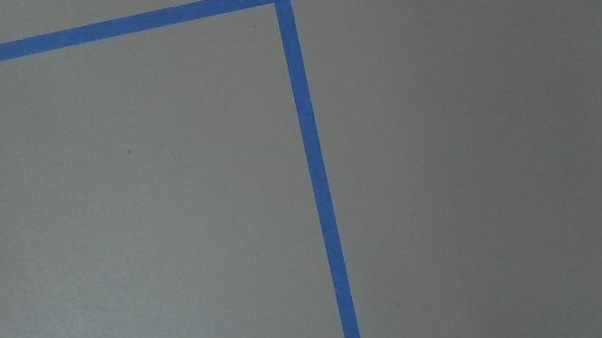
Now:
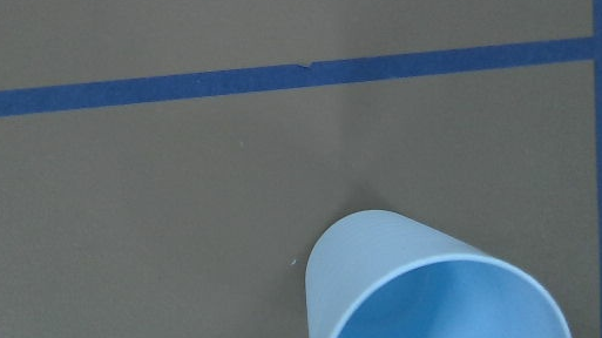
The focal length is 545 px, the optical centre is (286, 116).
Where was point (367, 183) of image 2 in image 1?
out of view
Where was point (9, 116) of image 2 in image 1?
out of view
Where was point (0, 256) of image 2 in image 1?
[521, 47]
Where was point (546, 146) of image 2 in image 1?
out of view
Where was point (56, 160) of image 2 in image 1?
out of view
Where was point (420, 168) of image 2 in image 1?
out of view
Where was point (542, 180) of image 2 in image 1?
out of view
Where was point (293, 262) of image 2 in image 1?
out of view
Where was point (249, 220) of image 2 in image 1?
out of view
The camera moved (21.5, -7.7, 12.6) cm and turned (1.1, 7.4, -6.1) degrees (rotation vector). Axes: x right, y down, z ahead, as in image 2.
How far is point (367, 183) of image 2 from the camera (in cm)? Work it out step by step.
In image 1: out of view, so can't triangulate
Depth ≈ 23.2 cm
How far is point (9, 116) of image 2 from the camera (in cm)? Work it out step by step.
In image 1: out of view, so can't triangulate
Depth ≈ 21.2 cm
